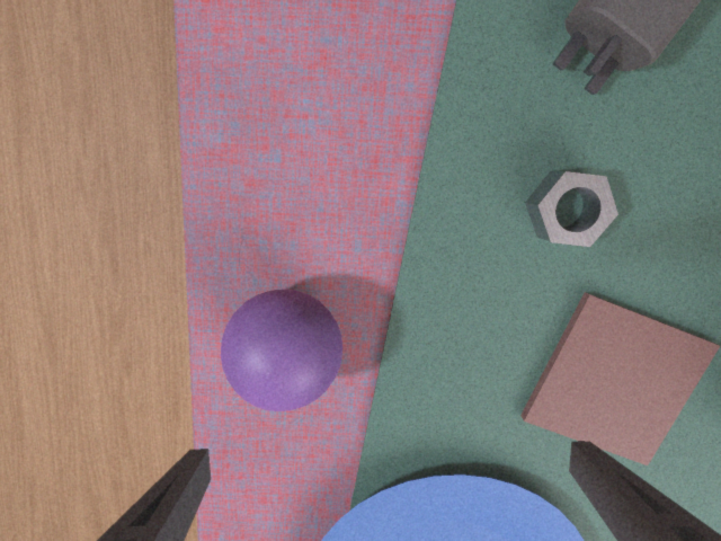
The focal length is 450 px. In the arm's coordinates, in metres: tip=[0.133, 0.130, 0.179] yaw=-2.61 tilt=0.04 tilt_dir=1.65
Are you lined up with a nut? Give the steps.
Nut: at (590, 213)
Where the gripper would land: (370, 267)
Offset right in the picture ≈ 0.124 m
Offset up in the picture ≈ 0.034 m
Picture right, in the arm's axes = (cos(yaw), sin(yaw)) = (cos(-2.61), sin(-2.61)) = (-0.862, -0.507)
Picture up, in the arm's axes = (-sin(yaw), cos(yaw)) = (0.507, -0.862)
Move = offset right × picture right + offset up × picture up = 0.124 × (-0.862, -0.507) + 0.034 × (0.507, -0.862) = (-0.090, -0.092) m
Goal = tip + move = (0.133, 0.130) + (-0.090, -0.092) = (0.043, 0.038) m
Length of the move = √((-0.090)² + (-0.092)²) = 0.129 m
Lined up (within 0.02 m)? 0.129 ≥ 0.02, so no
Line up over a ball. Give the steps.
Ball: at (281, 349)
Where the gripper would land: (370, 267)
Offset right in the picture ≈ -0.045 m
Offset up in the picture ≈ -0.026 m
Picture right, in the arm's axes = (cos(yaw), sin(yaw)) = (cos(-2.61), sin(-2.61)) = (-0.862, -0.507)
Picture up, in the arm's axes = (-sin(yaw), cos(yaw)) = (0.507, -0.862)
Move = offset right × picture right + offset up × picture up = -0.045 × (-0.862, -0.507) + (-0.026) × (0.507, -0.862) = (0.026, 0.045) m
Goal = tip + move = (0.133, 0.130) + (0.026, 0.045) = (0.159, 0.175) m
Length of the move = √(0.026² + 0.045²) = 0.052 m
Already lined up (within 0.02 m)? 0.052 ≥ 0.02, so no
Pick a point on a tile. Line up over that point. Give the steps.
Tile: at (617, 379)
Where the gripper would land: (370, 267)
Offset right in the picture ≈ 0.154 m
Offset up in the picture ≈ -0.071 m
Picture right, in the arm's axes = (cos(yaw), sin(yaw)) = (cos(-2.61), sin(-2.61)) = (-0.862, -0.507)
Picture up, in the arm's axes = (-sin(yaw), cos(yaw)) = (0.507, -0.862)
Move = offset right × picture right + offset up × picture up = 0.154 × (-0.862, -0.507) + (-0.071) × (0.507, -0.862) = (-0.169, -0.017) m
Goal = tip + move = (0.133, 0.130) + (-0.169, -0.017) = (-0.036, 0.113) m
Length of the move = √((-0.169)² + (-0.017)²) = 0.170 m
Already lined up (within 0.02 m)? 0.170 ≥ 0.02, so no
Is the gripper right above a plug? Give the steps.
Plug: at (622, 33)
Where the gripper would land: (370, 267)
Offset right in the picture ≈ 0.118 m
Offset up in the picture ≈ 0.121 m
Picture right, in the arm's axes = (cos(yaw), sin(yaw)) = (cos(-2.61), sin(-2.61)) = (-0.862, -0.507)
Picture up, in the arm's axes = (-sin(yaw), cos(yaw)) = (0.507, -0.862)
Move = offset right × picture right + offset up × picture up = 0.118 × (-0.862, -0.507) + 0.121 × (0.507, -0.862) = (-0.040, -0.164) m
Goal = tip + move = (0.133, 0.130) + (-0.040, -0.164) = (0.093, -0.034) m
Length of the move = √((-0.040)² + (-0.164)²) = 0.169 m
Lined up (within 0.02 m)? 0.169 ≥ 0.02, so no
